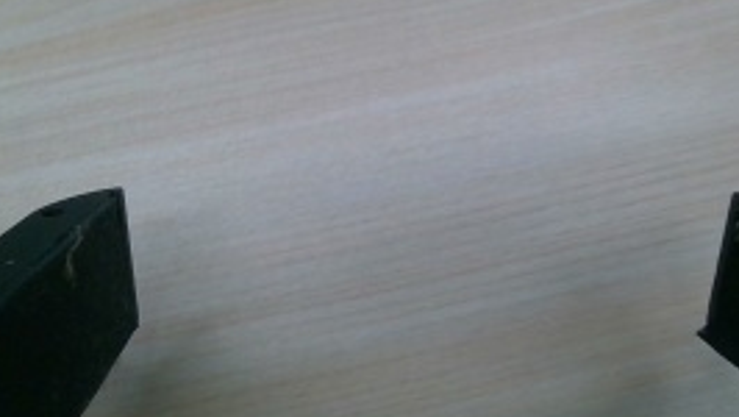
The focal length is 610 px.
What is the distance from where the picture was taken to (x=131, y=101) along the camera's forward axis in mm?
130

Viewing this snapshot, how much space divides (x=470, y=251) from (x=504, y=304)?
0.012 m

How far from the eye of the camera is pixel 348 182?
4.86 inches

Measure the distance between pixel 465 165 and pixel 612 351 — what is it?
45mm

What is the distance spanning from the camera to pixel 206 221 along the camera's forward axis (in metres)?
0.120

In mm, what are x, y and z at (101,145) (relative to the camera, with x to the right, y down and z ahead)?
(-56, -13, 126)

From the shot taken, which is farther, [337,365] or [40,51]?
[40,51]

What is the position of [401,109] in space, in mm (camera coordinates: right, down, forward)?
(7, -21, 127)

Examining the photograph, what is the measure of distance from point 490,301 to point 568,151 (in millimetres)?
36

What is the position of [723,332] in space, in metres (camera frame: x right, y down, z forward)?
(0.051, 0.018, 0.087)

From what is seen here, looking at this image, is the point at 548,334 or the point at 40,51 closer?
the point at 548,334

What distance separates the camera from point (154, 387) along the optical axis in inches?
4.25

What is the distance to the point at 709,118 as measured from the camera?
12.6 cm

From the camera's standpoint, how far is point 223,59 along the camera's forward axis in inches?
5.28

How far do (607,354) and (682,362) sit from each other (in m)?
0.014

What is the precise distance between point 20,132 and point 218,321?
0.199ft

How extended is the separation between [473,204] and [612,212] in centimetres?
2.8

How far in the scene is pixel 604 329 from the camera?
113mm

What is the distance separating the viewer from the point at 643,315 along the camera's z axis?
0.374 feet

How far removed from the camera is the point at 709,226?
121 mm
